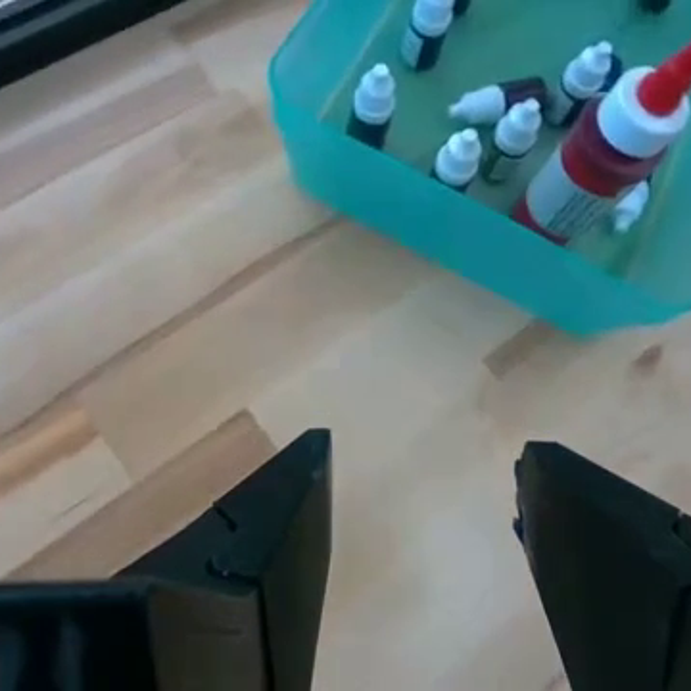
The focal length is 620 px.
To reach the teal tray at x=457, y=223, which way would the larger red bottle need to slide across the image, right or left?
left
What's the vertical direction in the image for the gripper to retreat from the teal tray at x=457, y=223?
down
